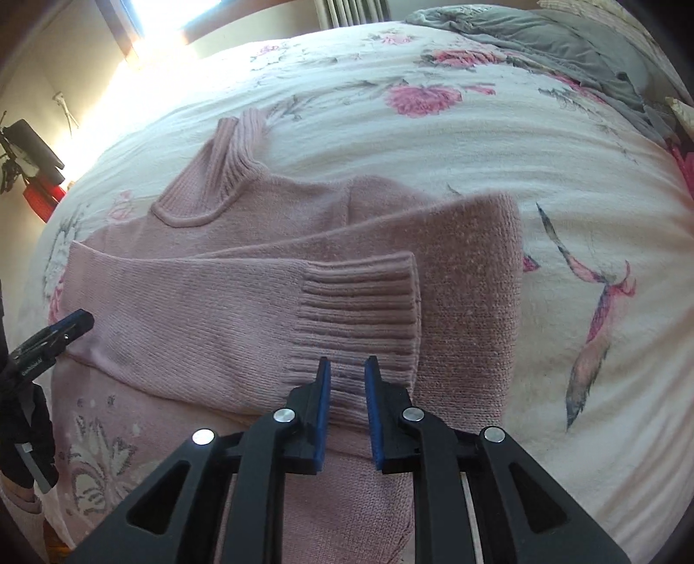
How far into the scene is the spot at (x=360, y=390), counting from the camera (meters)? 0.131 m
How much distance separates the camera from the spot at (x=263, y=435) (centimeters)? 6.8 cm
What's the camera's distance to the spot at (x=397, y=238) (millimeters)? 134 mm
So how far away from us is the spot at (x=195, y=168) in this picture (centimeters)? 26.1 cm
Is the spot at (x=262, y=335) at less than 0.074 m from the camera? Nope
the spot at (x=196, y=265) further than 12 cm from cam Yep
